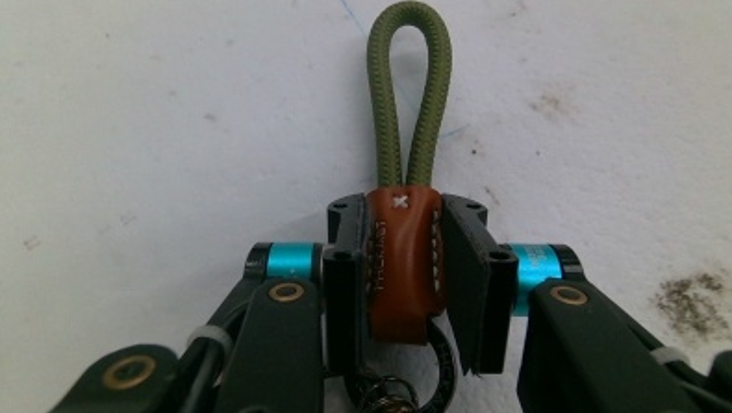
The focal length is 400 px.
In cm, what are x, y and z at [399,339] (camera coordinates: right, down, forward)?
(0.7, 2.9, 8.6)

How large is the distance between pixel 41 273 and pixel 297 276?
3.35 inches

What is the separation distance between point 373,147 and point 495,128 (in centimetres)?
4.2

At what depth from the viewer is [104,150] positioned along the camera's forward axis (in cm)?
12.7

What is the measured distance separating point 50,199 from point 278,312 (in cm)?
10.1

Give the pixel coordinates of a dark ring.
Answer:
(436, 376)

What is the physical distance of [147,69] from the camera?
13.9 cm

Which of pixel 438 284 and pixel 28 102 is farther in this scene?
pixel 28 102

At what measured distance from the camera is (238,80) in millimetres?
138

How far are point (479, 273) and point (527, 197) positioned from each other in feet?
0.20

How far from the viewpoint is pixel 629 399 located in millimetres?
48

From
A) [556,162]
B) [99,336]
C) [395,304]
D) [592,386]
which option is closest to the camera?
[592,386]

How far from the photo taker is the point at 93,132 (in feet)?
0.42

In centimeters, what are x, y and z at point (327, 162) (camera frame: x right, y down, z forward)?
(-1.2, -1.4, 12.8)

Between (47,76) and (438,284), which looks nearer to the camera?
(438,284)

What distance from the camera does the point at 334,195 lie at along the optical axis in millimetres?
124

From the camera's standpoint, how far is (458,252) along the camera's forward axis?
8.2cm

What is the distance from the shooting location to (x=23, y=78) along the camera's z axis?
13.6 centimetres
